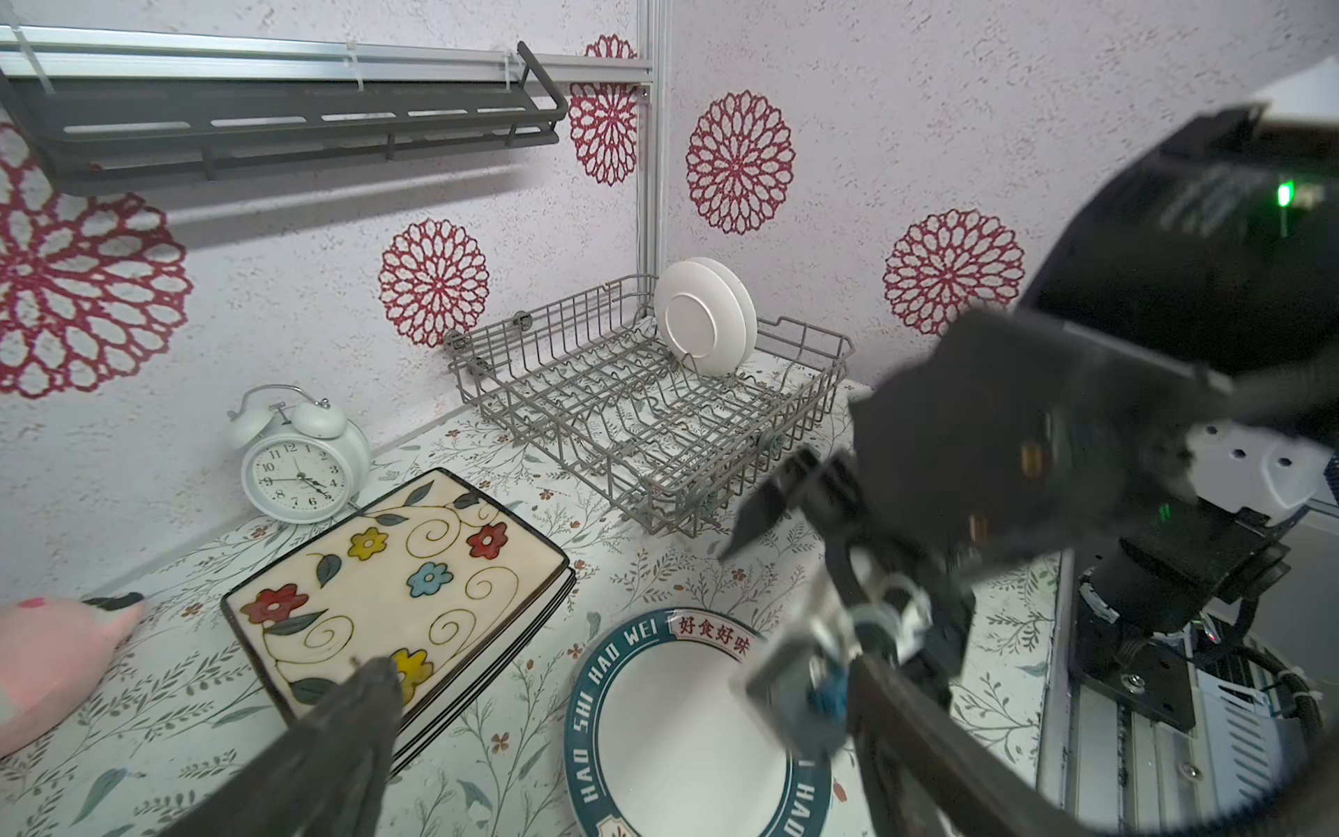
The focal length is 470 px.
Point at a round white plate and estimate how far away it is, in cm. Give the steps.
Location: (699, 315)
Edges: (660, 275), (741, 359)
Apparent size = sqrt((741 - 660)^2 + (359 - 275)^2) = 117 px
True size ≈ 17.7 cm
Distance = focal length * true size / apparent size = 470 * 17.7 / 117 = 71.1 cm
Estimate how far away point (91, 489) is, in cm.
46.4
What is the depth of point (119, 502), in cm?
48.4
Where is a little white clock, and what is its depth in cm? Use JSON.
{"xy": [309, 455], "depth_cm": 49.1}
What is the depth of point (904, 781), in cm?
7.8
